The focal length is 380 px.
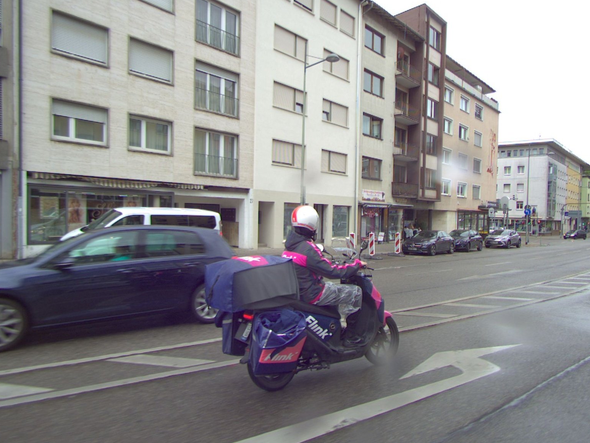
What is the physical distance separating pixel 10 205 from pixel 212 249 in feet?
41.3

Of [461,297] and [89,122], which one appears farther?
[89,122]

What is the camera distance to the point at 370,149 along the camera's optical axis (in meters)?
27.2

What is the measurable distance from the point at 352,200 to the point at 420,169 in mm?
9932

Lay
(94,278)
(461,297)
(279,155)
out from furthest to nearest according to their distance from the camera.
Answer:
(279,155) → (461,297) → (94,278)

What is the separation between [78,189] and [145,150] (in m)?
2.95

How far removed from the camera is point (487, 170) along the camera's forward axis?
148 feet

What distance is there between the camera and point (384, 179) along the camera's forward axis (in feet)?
94.2

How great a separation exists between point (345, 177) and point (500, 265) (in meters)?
12.1

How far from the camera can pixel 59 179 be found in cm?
1333

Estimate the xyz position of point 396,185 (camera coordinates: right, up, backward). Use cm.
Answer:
(779, 265, -2902)

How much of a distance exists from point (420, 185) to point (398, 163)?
2.97m

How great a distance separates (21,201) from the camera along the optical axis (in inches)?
487

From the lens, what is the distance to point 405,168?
31743 mm

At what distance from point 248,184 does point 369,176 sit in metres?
11.3

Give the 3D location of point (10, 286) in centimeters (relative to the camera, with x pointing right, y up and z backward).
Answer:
(-331, -72, -428)

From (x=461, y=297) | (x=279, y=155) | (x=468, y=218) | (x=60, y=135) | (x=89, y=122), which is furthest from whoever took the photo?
(x=468, y=218)

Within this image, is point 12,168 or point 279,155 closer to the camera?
point 12,168

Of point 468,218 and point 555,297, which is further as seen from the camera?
point 468,218

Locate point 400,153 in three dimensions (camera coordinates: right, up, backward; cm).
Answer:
(812, 505, -2917)

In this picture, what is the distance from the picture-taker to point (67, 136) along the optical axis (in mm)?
13276

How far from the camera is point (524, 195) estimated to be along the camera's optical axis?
6633cm

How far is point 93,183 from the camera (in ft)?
46.5
